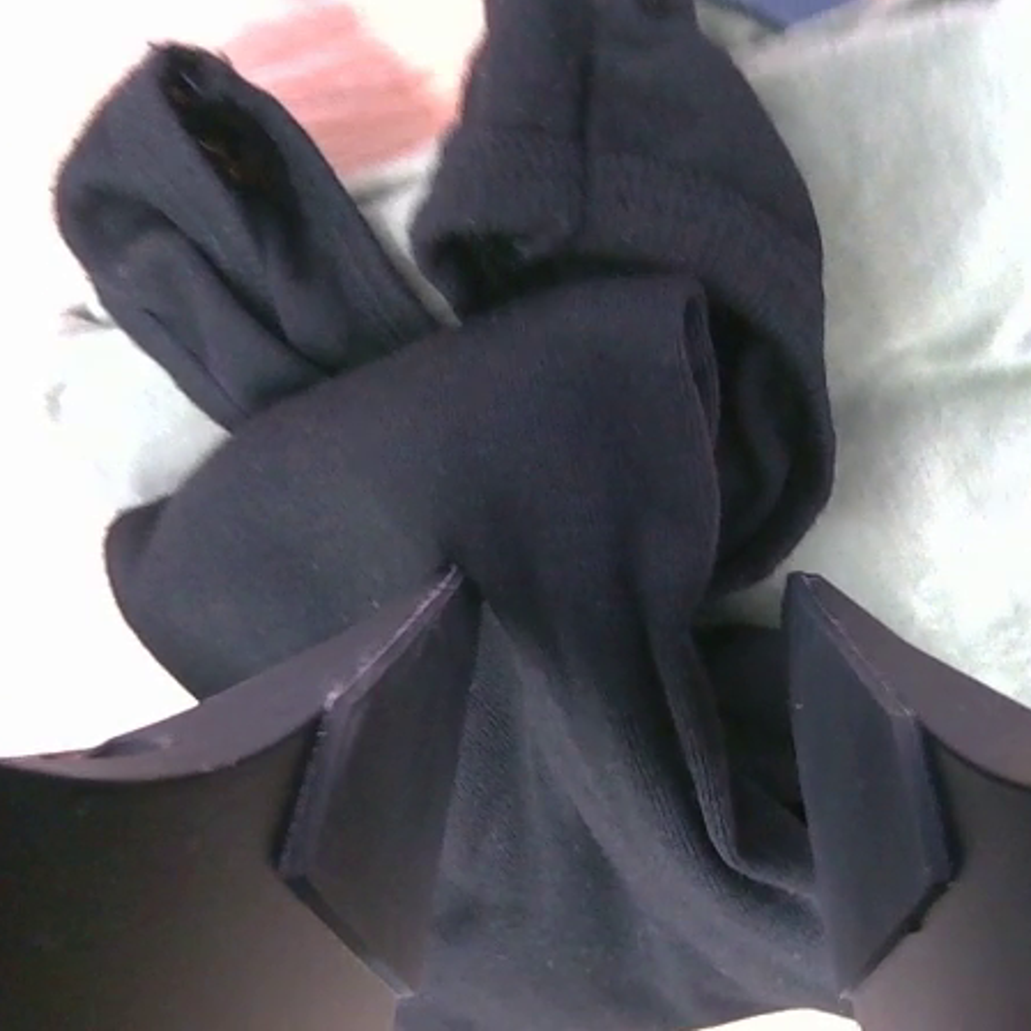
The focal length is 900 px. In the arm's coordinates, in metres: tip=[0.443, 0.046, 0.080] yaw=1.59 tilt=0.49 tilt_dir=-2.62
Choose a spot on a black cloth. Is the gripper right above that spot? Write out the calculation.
Black cloth: at (608, 445)
Going straight down, the gripper lands at: (624, 586)
Gap right in the image ≈ -0.001 m
Gap up in the image ≈ 0.027 m
Image right, in the arm's axes = (cos(yaw), sin(yaw)) = (cos(1.59), sin(1.59)) = (-0.019, 1.000)
Image up, in the arm's axes = (-sin(yaw), cos(yaw)) = (-1.000, -0.019)
Move = gap right × image right + gap up × image up = -0.001 × (-0.019, 1.000) + 0.027 × (-1.000, -0.019) = (-0.027, -0.002) m
New position = tip + move = (0.443, 0.046) + (-0.027, -0.002) = (0.416, 0.044) m
Distance to move = √((-0.027)² + (-0.002)²) = 0.027 m
Lined up (within 0.02 m)? 0.027 ≥ 0.02, so no
